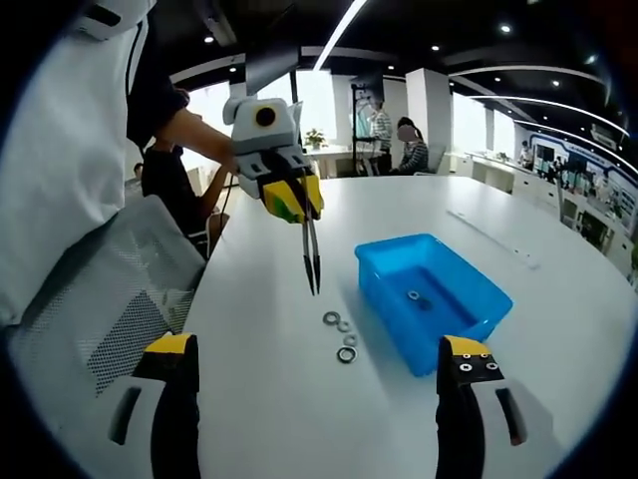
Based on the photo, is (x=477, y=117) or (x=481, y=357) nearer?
(x=481, y=357)

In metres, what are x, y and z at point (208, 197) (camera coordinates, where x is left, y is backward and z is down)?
(0.463, -0.771, -0.193)

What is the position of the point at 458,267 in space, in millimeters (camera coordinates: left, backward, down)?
(-169, -219, 30)

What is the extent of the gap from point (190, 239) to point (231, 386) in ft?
2.535

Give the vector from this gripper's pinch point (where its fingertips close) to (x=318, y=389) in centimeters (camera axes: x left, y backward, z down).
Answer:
(0.6, -2.4, 6.3)

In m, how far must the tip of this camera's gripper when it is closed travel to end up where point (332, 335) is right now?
0.084

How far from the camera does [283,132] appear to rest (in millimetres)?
220

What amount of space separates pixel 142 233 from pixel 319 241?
0.305 metres

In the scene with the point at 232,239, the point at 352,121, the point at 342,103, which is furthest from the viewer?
the point at 342,103

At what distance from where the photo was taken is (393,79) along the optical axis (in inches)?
135.92

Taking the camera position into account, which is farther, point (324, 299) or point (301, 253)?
point (301, 253)

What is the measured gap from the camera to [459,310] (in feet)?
0.668

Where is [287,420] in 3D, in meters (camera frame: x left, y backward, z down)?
(0.026, -0.123, 0.141)

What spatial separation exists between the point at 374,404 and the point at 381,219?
1.270ft

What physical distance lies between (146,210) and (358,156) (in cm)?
224.5

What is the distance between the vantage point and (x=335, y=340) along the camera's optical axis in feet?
0.645

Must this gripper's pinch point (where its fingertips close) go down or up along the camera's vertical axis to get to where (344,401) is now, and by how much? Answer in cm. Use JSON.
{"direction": "down", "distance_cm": 6.8}

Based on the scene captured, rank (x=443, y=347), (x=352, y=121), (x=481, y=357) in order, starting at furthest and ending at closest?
(x=352, y=121)
(x=443, y=347)
(x=481, y=357)

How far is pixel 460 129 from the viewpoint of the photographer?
3556mm

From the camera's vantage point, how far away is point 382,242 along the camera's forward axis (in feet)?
0.857

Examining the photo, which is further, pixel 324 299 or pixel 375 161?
pixel 375 161

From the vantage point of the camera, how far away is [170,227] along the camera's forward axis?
285 mm

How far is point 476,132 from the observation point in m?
3.604

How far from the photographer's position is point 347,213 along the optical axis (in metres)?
0.499

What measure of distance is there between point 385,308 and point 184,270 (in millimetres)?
304

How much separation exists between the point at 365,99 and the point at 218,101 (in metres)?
3.444

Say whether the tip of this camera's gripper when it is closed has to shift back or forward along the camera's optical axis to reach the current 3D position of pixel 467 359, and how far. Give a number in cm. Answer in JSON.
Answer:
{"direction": "back", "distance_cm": 5.9}
